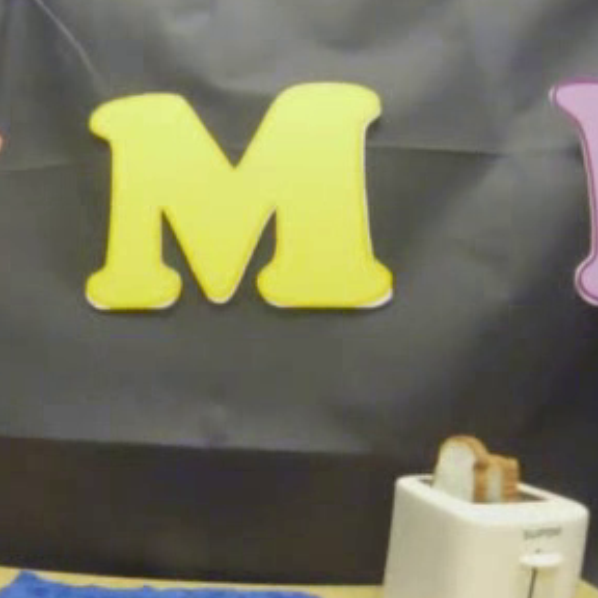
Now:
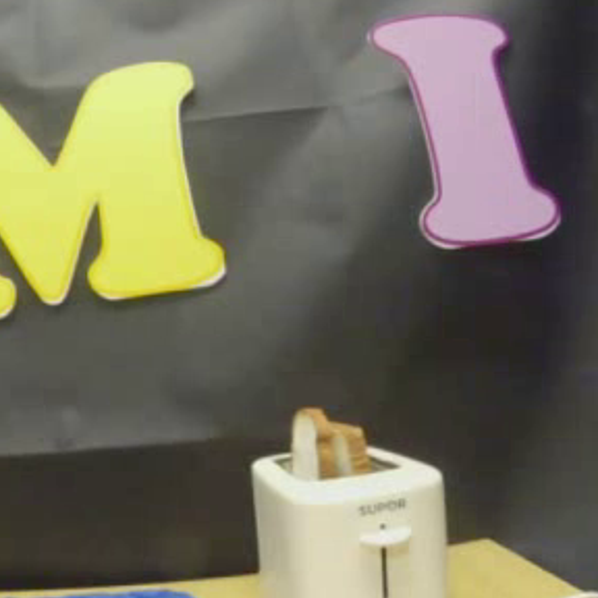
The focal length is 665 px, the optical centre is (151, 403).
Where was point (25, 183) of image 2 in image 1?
[204, 180]
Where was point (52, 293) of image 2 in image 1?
[219, 292]
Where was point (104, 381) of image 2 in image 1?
[259, 384]
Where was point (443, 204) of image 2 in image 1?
[597, 263]
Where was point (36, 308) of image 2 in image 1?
[199, 304]
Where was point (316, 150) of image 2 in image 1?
[487, 194]
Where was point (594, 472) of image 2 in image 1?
out of view
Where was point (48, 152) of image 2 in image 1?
[230, 154]
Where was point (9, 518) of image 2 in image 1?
[140, 505]
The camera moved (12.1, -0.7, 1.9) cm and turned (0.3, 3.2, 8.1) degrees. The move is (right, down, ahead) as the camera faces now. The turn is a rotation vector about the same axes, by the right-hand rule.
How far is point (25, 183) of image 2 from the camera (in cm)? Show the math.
Same point in image 1: (204, 180)
Lens distortion: too large to triangulate
Depth by eye ~ 70.8 cm
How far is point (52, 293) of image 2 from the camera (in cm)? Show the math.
Same point in image 1: (219, 292)
Lens distortion: too large to triangulate
Depth by eye ~ 69.7 cm
